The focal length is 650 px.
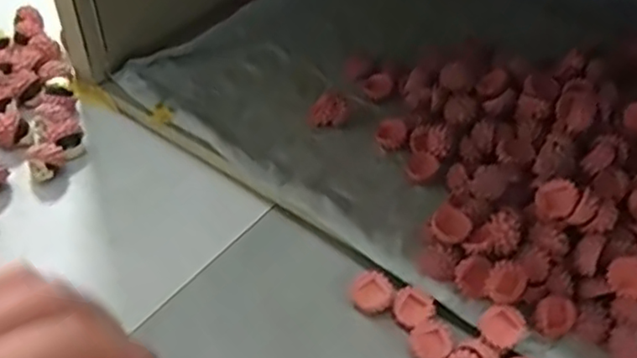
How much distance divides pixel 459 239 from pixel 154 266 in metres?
0.158

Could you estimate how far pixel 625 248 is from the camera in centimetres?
30.3

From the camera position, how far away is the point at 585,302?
0.307 meters

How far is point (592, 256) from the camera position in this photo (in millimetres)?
305

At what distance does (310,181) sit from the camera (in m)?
0.364

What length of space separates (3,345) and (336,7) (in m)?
0.335

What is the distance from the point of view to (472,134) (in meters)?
0.375

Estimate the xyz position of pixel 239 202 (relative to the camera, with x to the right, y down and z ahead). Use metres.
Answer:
(-0.044, 0.013, 0.367)

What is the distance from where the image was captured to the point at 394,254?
1.086 feet

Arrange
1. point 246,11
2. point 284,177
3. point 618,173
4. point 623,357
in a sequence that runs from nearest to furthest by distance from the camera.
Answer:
point 623,357
point 618,173
point 284,177
point 246,11

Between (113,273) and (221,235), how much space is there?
5.9cm

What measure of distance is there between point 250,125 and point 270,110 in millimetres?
21

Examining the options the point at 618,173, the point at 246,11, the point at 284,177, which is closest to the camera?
the point at 618,173

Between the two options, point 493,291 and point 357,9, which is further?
point 357,9

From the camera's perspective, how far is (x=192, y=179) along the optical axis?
1.236 feet

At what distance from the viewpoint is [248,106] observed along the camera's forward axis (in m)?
0.402

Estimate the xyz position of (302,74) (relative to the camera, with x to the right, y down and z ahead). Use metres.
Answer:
(-0.011, -0.070, 0.437)

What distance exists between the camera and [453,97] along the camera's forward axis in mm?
395

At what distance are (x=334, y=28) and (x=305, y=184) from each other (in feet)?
0.521

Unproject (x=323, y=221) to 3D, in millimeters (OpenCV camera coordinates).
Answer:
(3, 23, 347)

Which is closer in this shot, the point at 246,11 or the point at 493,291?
the point at 493,291

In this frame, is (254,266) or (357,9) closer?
(254,266)

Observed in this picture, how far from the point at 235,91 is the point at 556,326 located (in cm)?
23.3
